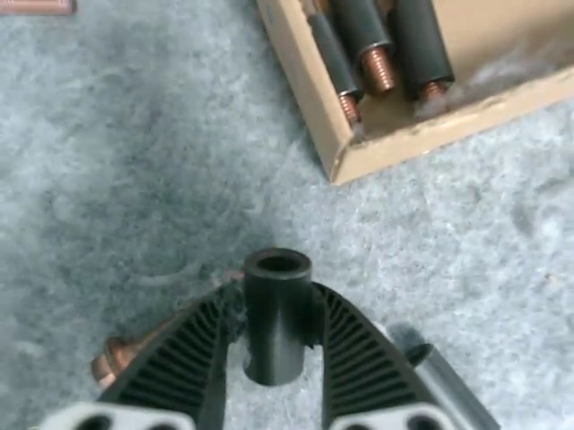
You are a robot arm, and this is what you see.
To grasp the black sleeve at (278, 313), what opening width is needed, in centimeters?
~2.1 centimeters

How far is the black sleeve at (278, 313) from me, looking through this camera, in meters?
~0.108 meters

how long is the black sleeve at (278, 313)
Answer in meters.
~0.039 meters

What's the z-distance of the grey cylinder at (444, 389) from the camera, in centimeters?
~13.4 centimeters

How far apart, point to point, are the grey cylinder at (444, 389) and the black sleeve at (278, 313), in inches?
~2.6 inches

